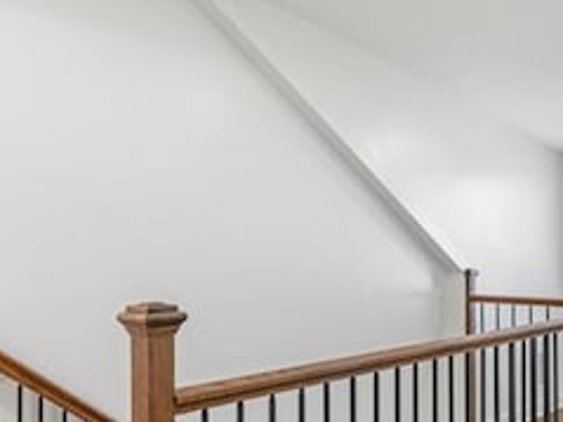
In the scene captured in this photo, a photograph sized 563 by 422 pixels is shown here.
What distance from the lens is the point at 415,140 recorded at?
4220mm

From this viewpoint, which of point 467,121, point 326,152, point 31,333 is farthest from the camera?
point 467,121

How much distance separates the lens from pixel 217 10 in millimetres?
2910

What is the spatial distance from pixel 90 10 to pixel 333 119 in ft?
4.50

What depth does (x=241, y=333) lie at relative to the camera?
10.00 feet

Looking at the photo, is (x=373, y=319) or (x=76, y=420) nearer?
(x=76, y=420)

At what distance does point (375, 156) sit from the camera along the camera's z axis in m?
3.81

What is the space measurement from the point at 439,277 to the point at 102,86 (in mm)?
2649

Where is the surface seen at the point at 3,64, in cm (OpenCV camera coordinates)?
(-93, -49, 230)

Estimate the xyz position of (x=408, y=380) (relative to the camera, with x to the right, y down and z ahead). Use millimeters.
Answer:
(733, 985, 3891)

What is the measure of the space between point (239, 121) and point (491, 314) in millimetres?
2533

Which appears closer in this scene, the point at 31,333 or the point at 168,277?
the point at 31,333

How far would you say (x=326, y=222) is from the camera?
3553 mm

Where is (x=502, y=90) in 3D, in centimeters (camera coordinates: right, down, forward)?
(141, -76, 437)

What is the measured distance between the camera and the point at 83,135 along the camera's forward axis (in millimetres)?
2505

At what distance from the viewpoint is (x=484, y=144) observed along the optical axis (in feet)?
16.2

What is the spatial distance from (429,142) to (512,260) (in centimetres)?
144

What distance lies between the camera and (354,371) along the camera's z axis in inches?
68.0

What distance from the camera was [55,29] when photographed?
2.45m

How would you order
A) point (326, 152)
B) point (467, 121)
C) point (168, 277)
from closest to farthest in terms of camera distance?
point (168, 277)
point (326, 152)
point (467, 121)

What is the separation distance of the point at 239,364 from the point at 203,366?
216 mm

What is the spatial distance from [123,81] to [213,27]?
58 cm
